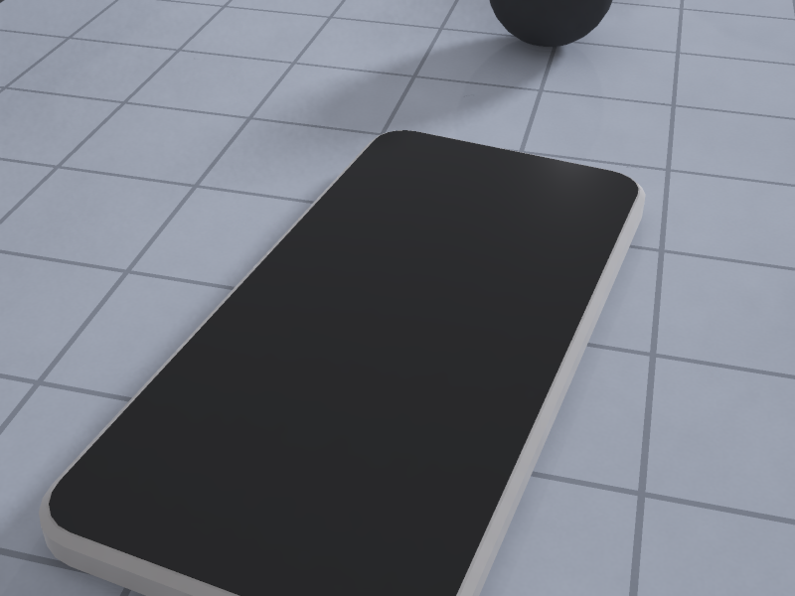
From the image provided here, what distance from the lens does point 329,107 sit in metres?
0.314

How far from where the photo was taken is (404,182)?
26.3 centimetres

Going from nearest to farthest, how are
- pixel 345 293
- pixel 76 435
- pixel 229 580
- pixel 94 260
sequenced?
pixel 229 580 < pixel 76 435 < pixel 345 293 < pixel 94 260

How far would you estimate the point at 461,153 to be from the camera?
0.275 meters

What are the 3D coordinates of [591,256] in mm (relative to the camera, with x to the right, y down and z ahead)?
(45, -9, 236)

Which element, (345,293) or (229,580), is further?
(345,293)

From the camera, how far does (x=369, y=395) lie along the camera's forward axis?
19.8cm

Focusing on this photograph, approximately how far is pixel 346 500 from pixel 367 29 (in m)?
0.228

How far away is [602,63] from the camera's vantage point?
0.342 metres

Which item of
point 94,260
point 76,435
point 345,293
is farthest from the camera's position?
point 94,260

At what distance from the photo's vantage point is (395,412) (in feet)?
0.638

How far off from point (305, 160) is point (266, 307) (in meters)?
0.079

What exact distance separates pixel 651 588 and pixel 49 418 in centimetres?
11.9

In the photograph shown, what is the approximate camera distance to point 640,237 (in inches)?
10.14

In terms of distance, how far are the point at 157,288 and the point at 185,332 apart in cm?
1.9

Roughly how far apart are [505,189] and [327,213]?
0.151 ft

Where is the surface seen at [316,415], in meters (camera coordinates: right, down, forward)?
(-0.015, 0.022, 0.194)

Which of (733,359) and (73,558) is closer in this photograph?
(73,558)

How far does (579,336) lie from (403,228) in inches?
2.12

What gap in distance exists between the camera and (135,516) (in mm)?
174

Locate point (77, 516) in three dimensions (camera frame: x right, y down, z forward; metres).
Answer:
(-0.054, 0.037, 0.174)

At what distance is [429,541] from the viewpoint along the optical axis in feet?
0.557
